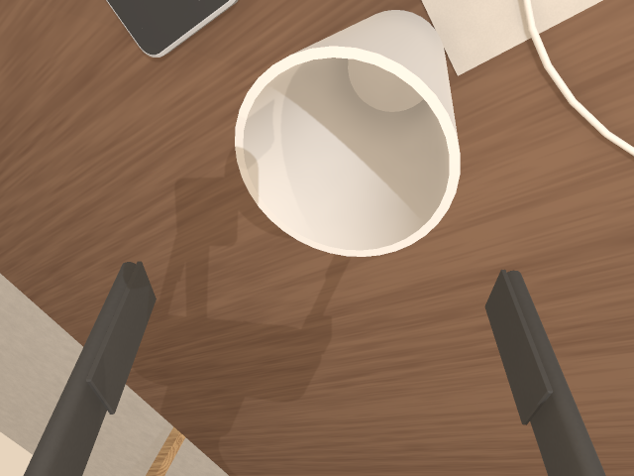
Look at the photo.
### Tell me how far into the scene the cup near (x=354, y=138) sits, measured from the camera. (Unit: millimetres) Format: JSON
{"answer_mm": 211}

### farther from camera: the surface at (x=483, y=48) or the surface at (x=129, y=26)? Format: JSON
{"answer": "surface at (x=129, y=26)"}

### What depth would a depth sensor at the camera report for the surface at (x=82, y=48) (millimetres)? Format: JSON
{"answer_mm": 269}

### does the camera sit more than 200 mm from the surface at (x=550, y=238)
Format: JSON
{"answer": true}

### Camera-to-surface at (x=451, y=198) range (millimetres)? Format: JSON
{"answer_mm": 135}

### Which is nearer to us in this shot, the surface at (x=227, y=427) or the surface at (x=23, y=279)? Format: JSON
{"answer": "surface at (x=23, y=279)"}

